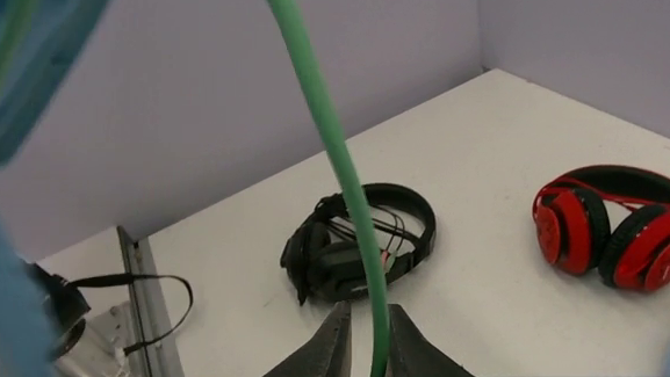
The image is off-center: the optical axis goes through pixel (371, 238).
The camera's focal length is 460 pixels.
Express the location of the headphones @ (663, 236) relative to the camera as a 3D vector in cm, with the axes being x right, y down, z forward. (26.6, -0.2, 41.2)
